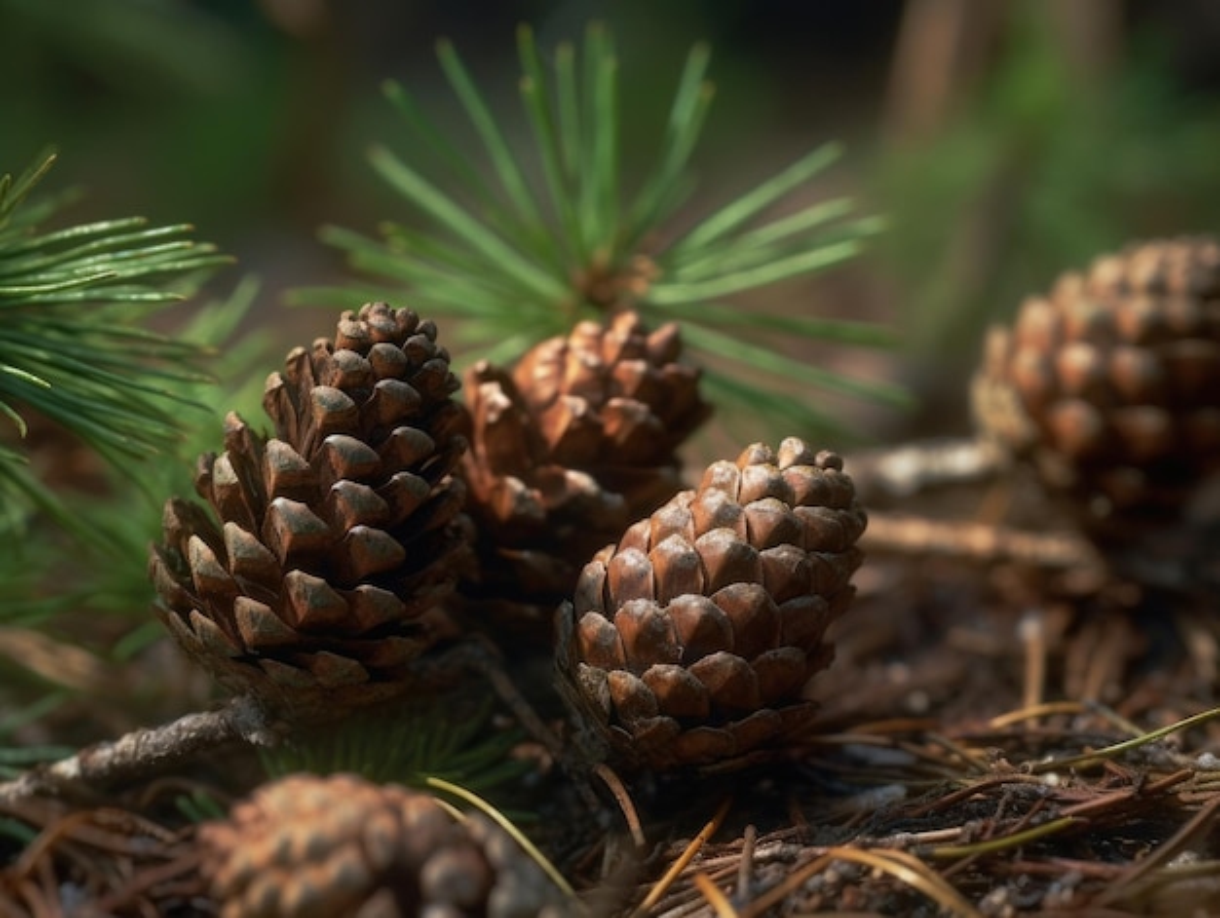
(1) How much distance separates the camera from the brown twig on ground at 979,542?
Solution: 36.3 cm
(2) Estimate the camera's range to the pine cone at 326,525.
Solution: 25.7 cm
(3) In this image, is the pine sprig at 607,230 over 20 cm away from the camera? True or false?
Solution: true
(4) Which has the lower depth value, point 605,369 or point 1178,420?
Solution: point 605,369
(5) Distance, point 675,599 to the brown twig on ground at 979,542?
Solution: 12.1 cm
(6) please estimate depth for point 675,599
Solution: 25.9 cm
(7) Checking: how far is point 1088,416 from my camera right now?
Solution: 33.8 cm
